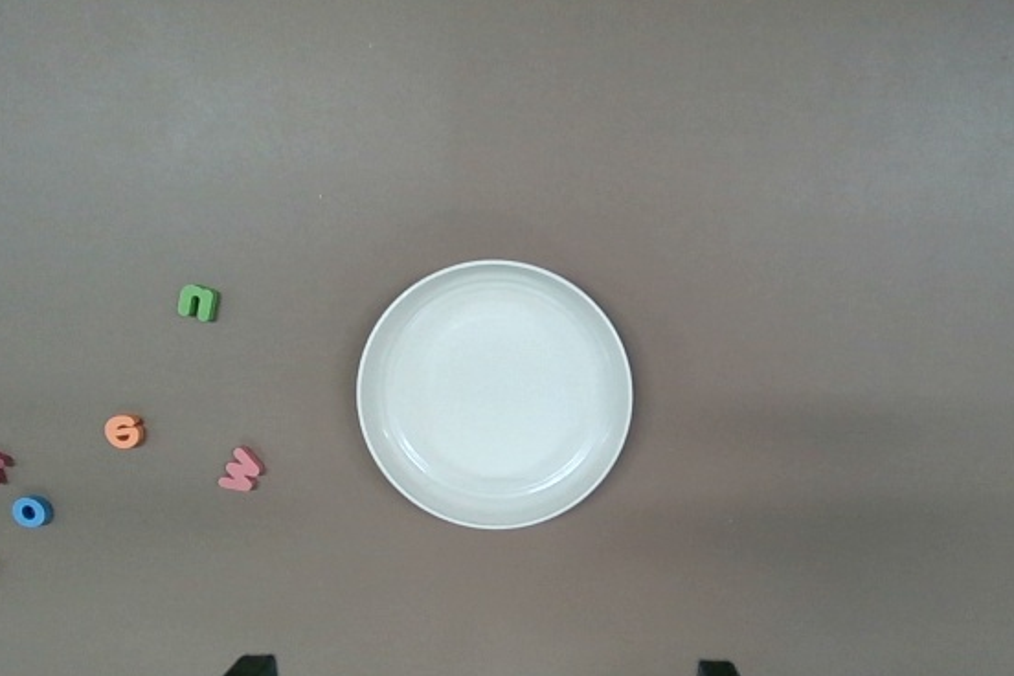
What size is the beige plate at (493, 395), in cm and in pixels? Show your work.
True span ≈ 20.0 cm
Opposite edges: (357, 395), (634, 395)
Apparent span = 634 - 357 = 277 px
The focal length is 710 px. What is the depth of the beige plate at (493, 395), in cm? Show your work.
Depth = focal length · true span / apparent span = 710 · 20.0 / 277 = 51.3 cm
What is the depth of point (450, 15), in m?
0.474
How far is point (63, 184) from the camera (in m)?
0.500
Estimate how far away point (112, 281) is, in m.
0.516
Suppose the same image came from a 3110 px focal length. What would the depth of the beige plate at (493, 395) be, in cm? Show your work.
Depth = focal length · true span / apparent span = 3110 · 20.0 / 277 = 224.5 cm
